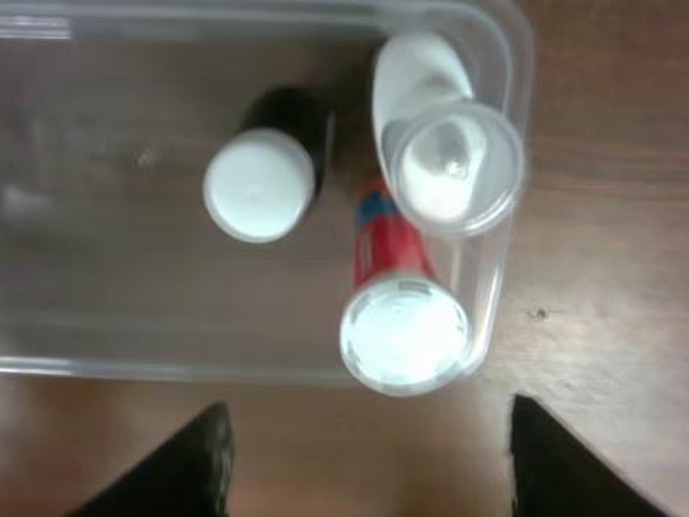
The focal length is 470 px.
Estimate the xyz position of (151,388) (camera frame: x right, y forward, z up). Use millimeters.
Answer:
(-126, 306, -85)

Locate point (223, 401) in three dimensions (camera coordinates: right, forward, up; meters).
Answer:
(-0.079, 0.307, -0.094)

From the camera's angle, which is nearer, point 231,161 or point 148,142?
point 231,161

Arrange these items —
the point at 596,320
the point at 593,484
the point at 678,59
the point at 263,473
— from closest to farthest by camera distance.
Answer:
1. the point at 593,484
2. the point at 678,59
3. the point at 596,320
4. the point at 263,473

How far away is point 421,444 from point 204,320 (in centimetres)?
16.6

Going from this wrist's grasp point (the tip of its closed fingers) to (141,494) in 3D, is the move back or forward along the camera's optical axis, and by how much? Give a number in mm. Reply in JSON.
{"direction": "back", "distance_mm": 34}

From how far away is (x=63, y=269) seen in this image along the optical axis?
0.28 metres

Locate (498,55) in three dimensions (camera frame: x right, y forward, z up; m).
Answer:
(0.075, 0.223, 0.098)

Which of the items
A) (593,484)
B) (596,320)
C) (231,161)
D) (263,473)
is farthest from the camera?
(263,473)

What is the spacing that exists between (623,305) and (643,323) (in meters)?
0.02

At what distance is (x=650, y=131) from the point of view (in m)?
0.23

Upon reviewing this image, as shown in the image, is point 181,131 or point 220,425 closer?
point 220,425

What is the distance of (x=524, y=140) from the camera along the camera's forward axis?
23.7 centimetres

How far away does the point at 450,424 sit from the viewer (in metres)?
0.31

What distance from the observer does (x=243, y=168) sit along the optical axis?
0.13 meters

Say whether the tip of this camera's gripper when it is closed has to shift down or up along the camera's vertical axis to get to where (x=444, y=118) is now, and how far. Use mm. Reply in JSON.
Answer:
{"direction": "up", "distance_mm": 71}

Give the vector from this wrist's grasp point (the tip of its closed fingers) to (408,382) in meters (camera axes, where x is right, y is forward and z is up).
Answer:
(0.017, 0.040, -0.001)

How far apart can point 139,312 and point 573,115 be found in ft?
0.88

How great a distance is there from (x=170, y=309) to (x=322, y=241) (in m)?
0.10

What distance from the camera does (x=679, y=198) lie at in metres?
0.24

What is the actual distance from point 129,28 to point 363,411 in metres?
0.26

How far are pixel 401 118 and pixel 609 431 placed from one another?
286 millimetres

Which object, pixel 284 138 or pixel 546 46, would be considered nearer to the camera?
pixel 284 138

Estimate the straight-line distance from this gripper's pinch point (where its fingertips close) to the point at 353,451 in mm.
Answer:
246

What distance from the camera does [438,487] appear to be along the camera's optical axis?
0.33m

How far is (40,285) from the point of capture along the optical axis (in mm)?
279

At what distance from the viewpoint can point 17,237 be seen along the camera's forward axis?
0.880 ft
